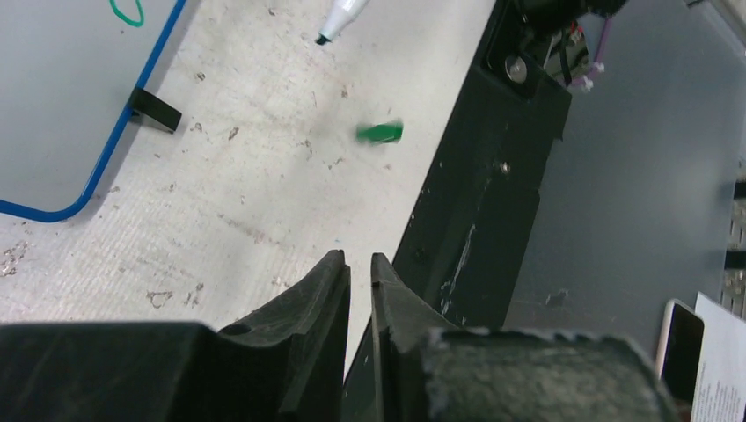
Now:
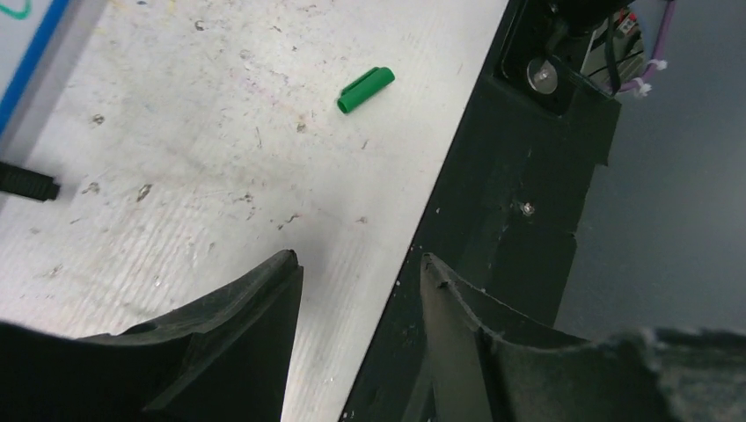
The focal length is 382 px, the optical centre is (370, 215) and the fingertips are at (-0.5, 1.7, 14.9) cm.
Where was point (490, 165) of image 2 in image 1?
[478, 133]
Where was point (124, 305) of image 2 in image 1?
[220, 216]
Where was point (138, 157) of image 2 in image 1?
[229, 107]
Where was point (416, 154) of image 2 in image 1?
[426, 120]
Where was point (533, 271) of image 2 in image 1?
[509, 215]
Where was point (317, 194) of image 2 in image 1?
[355, 145]
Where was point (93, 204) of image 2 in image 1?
[198, 139]
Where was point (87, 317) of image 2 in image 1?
[194, 223]
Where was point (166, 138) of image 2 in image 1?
[249, 94]
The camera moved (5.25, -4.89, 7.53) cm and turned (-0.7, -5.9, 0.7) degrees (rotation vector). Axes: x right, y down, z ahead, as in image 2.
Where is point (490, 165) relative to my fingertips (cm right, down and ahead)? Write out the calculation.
Match in image 1: (478, 133)
Lens distortion: small
Corrected for the turn = (478, 133) rotated by (0.7, 5.9, -0.7) degrees = (521, 123)
Shift in y = 123 - 165 = -42 px
Pixels from centre = 123 - 215 = -92 px
Depth = (focal length * move down - pixels from centre * move ahead) / shift = (382 * (-4.89) - (-92) * 7.53) / (-42) = (-1867.98 - (-692.76)) / (-42) = -1175.22 / (-42) = 28.0 cm
Right of the camera = (x - centre x) * depth / focal length = (490 - 370) * 28.0 / 382 = 8.8 cm
Down from the camera = (y - centre y) * depth / focal length = (165 - 215) * 28.0 / 382 = -3.7 cm
Offset = (right, down, depth) - fingertips = (8.8, -3.7, 28.0) - (-0.5, 1.7, 14.9) = (9.3, -5.4, 13.1) cm
Would the fingertips close on that exact spot? no
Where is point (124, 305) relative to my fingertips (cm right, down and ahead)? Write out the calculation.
Match in image 1: (220, 216)
Lens distortion: small
Corrected for the turn = (220, 216) rotated by (0.7, 5.9, -0.7) degrees = (264, 213)
Shift in x = 264 - 124 = 140 px
Pixels from centre = 264 - 370 = -106 px
Depth = (focal length * move right - pixels from centre * move ahead) / shift = (382 * 5.25 - (-106) * 7.53) / 140 = (2005.5 - (-798.18)) / 140 = 2803.68 / 140 = 20.0 cm
Right of the camera: about -13.0 cm
Down from the camera: about 4.8 cm
Offset = (right, down, depth) - fingertips = (-13.0, 4.8, 20.0) - (-0.5, 1.7, 14.9) = (-12.5, 3.1, 5.1) cm
Would the fingertips close on that exact spot? no
